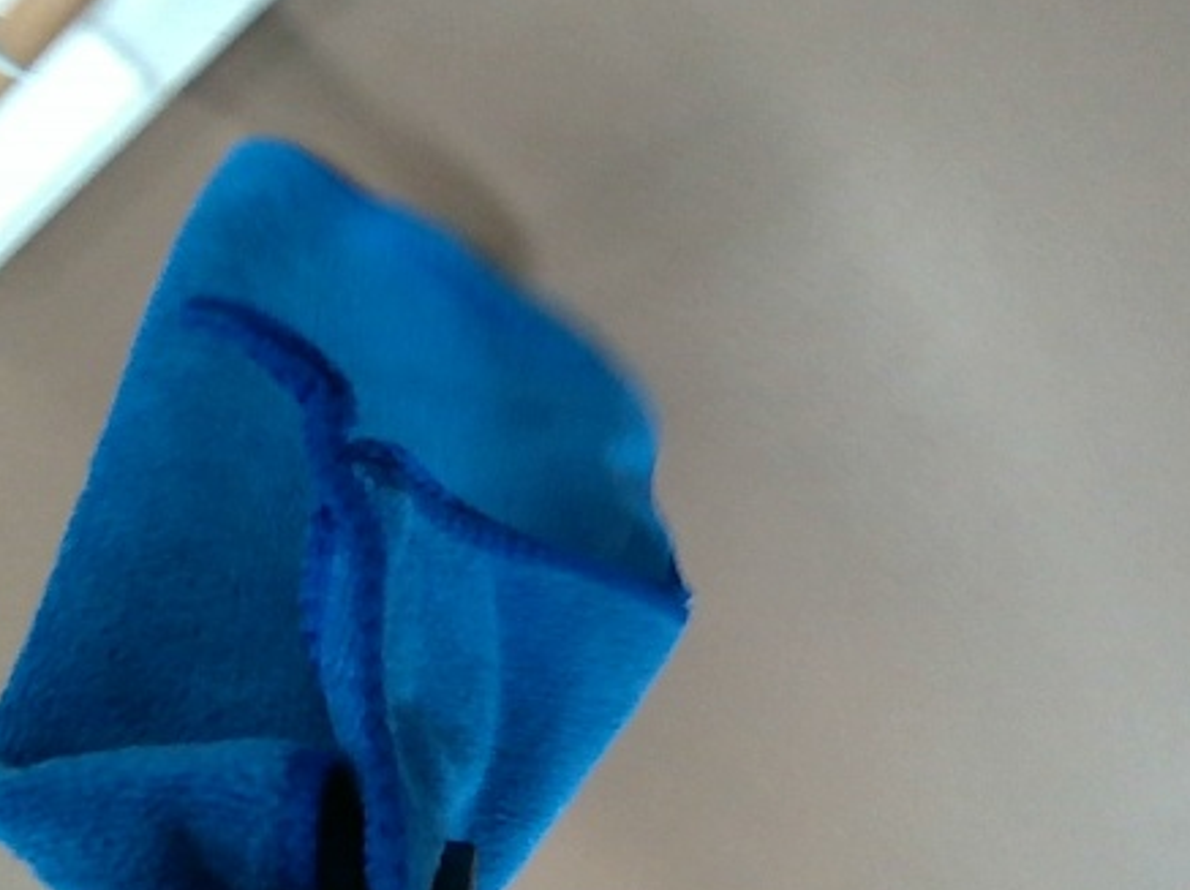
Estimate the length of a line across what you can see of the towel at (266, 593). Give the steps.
Real size ≈ 12.6 cm
Endpoints: (83, 487), (585, 778)
Size in the image = √((585 − 83)² + (778 − 487)²) = 580 px
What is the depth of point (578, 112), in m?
0.36
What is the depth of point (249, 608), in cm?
21.6
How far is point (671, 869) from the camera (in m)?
0.59
